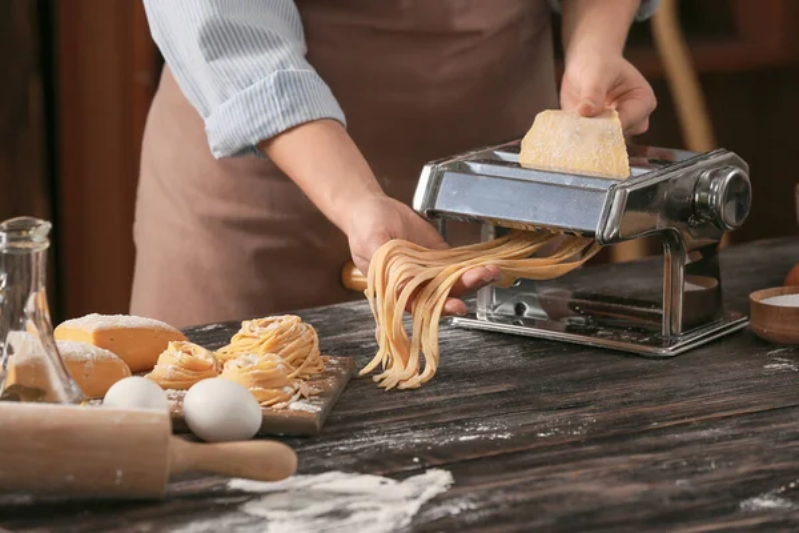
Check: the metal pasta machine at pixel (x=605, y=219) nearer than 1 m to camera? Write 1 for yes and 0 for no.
0
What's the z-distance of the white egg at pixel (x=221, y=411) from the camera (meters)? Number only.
1.388
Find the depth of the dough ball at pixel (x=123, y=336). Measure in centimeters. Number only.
153.0
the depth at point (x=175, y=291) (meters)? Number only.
1.999
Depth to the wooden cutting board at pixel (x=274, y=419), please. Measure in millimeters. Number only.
1421
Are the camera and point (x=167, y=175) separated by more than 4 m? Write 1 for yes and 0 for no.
0
